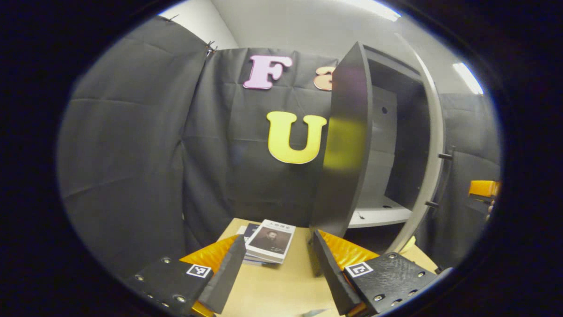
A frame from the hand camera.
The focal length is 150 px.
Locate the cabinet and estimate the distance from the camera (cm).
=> column 390, row 147, 65.1 cm
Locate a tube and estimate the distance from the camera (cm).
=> There isn't a tube in this view.
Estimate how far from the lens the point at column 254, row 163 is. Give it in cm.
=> Approximately 87.2 cm.
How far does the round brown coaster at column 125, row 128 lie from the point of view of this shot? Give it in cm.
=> I can't answer that: there isn't a round brown coaster in the photo.
